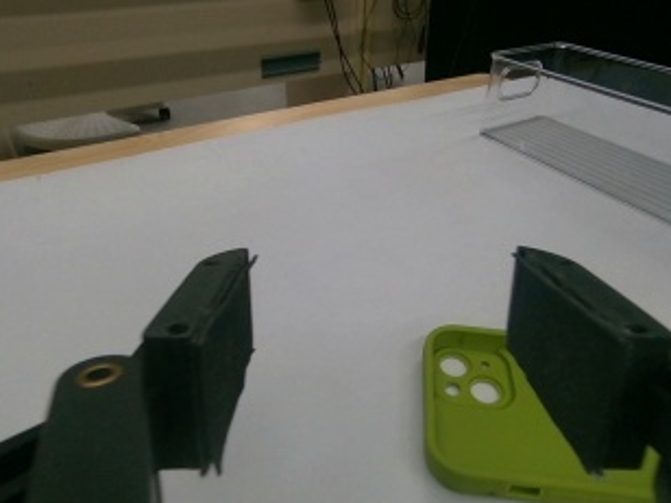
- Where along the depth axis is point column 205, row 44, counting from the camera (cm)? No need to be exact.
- Roughly 137 cm.
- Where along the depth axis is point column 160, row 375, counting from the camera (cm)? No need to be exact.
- Around 7 cm.
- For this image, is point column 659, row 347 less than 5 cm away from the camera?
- nope
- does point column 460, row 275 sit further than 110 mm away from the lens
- yep
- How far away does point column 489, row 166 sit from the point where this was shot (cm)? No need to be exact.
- About 40 cm.
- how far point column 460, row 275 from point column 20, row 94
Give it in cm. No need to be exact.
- Just about 136 cm.
